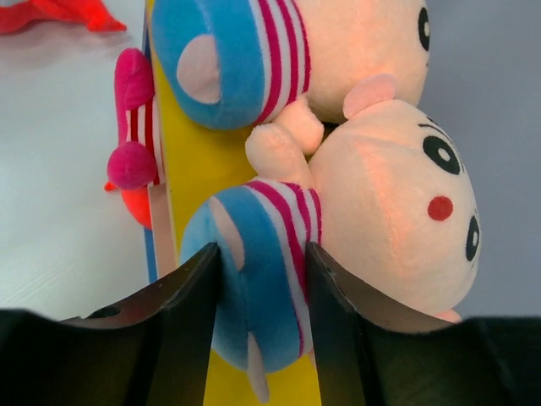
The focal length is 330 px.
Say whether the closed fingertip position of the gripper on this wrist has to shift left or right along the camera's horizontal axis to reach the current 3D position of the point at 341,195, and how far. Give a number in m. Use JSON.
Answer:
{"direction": "right", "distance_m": 0.036}

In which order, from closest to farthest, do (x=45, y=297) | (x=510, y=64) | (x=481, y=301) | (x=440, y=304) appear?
(x=440, y=304) < (x=510, y=64) < (x=45, y=297) < (x=481, y=301)

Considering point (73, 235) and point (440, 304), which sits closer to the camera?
point (440, 304)

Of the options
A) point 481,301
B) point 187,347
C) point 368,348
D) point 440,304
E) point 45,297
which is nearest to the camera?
point 368,348

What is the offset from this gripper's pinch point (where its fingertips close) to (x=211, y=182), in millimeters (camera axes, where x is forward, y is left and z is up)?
(57, 33, 35)

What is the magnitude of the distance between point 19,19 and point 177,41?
39.9cm

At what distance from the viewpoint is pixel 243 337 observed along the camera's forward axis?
0.441ft

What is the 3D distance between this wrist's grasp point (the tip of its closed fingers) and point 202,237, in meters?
0.03

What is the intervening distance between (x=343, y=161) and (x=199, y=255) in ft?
0.26

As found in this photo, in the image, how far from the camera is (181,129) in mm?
207

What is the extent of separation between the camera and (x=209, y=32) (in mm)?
149

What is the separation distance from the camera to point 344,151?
15.6 cm

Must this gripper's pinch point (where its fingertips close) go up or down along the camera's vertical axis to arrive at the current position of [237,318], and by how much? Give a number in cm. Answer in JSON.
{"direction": "down", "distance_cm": 2.5}

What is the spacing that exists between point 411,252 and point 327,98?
0.09 meters

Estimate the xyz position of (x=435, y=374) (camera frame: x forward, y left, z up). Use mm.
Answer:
(44, -22, -23)

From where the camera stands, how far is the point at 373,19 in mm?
167

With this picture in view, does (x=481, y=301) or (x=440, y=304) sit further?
(x=481, y=301)

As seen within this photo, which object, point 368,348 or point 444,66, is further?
point 444,66

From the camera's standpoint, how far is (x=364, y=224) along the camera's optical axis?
14.5 centimetres

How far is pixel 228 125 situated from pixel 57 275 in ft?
1.12

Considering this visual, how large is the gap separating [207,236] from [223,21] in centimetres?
9.7

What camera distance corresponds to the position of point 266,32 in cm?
15.4

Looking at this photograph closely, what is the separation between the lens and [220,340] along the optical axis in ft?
0.47

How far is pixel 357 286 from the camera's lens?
95 mm

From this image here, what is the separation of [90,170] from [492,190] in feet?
1.62

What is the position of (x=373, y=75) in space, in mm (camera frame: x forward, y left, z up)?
(170, -53, 67)

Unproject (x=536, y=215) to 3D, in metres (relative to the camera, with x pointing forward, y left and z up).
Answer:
(0.353, -0.287, -0.010)
